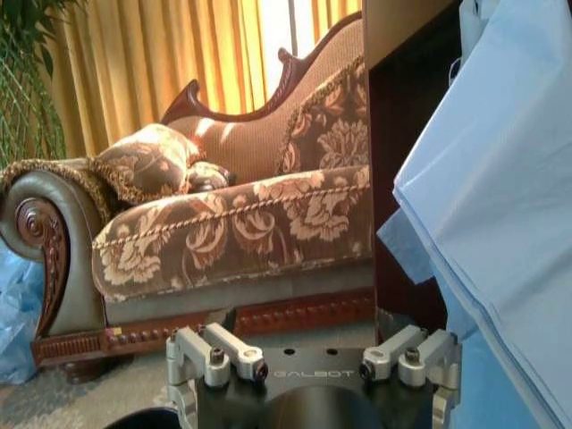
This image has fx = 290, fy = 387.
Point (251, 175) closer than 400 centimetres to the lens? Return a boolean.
true
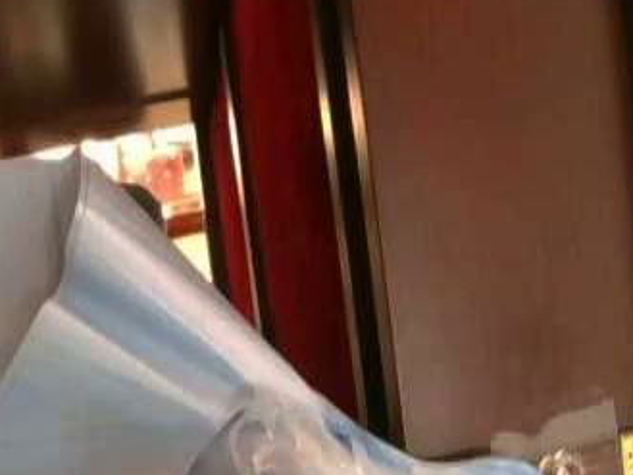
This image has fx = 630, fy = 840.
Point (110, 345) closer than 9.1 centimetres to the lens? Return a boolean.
false
